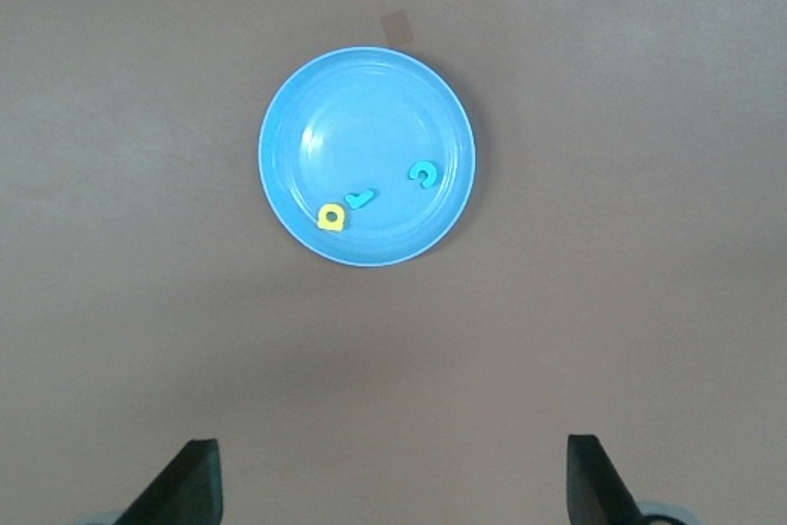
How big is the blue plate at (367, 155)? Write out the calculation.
True size: about 19.7 cm
Edges: (367, 47), (367, 265)
Size in the image = 265 - 47 = 218 px
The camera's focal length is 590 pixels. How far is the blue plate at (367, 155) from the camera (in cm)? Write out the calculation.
Distance = focal length * true size / size in the image = 590 * 19.7 / 218 = 53.3 cm
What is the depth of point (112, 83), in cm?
55.5
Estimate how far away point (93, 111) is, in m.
0.561
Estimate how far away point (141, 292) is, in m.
0.588
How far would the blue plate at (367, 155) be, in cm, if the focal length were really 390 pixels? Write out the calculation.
Distance = focal length * true size / size in the image = 390 * 19.7 / 218 = 35.2 cm
